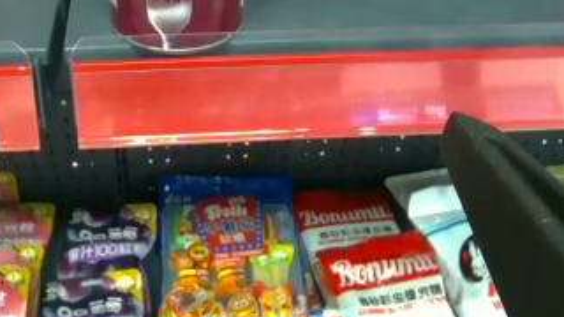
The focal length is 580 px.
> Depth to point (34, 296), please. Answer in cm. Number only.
57.9
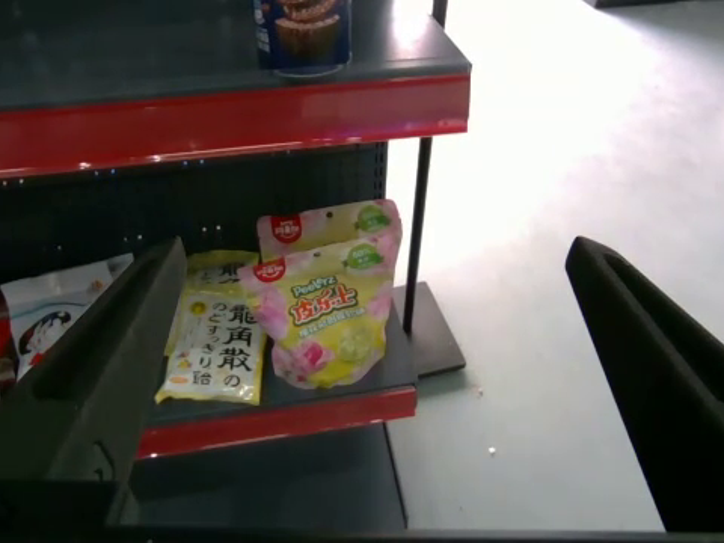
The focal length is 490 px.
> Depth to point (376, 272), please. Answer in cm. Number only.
57.6
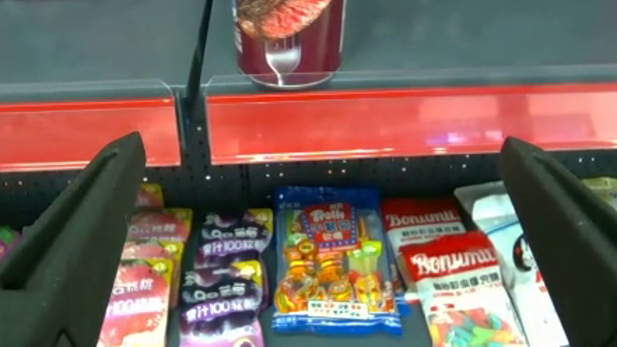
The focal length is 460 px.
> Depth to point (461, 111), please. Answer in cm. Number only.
27.8
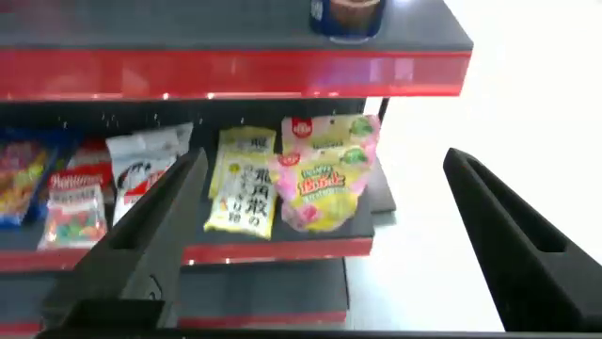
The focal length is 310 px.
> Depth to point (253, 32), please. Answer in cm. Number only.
26.5
